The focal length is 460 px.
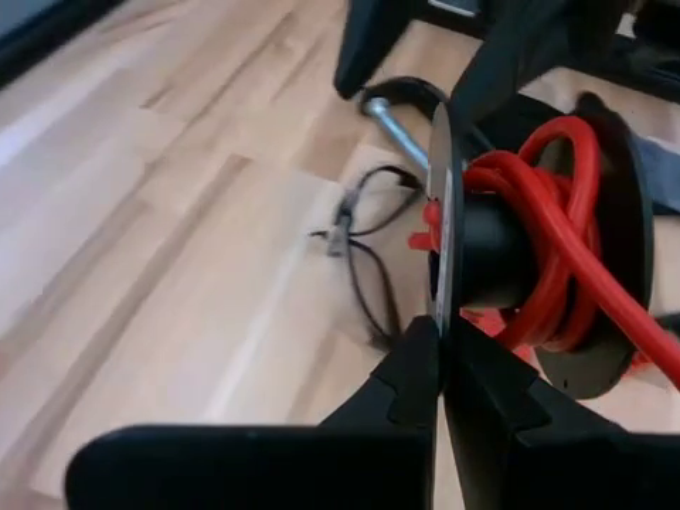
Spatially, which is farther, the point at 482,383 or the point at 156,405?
the point at 156,405

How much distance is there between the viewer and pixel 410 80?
419 mm

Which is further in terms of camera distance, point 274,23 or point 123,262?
point 274,23

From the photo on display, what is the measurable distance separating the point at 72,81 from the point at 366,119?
0.243 m

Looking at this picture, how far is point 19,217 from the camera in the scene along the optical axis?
12.51 inches

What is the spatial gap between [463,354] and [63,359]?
25.8 centimetres

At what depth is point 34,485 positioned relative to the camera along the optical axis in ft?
0.760

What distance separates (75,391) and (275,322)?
11.0cm

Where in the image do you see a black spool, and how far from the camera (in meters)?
(490, 252), 0.109 meters

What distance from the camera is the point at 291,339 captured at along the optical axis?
282 millimetres

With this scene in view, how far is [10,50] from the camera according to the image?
0.389 meters

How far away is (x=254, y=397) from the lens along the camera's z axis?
0.858 ft

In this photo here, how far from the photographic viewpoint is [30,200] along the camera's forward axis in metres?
0.326

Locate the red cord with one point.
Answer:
[568,225]

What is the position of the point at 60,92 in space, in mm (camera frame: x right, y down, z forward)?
(-222, -129, 389)

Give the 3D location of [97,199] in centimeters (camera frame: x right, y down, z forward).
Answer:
(-16.5, -3.8, 33.2)

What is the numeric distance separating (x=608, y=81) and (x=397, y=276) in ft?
1.224

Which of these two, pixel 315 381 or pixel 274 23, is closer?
pixel 315 381

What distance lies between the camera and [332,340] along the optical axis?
28.4cm
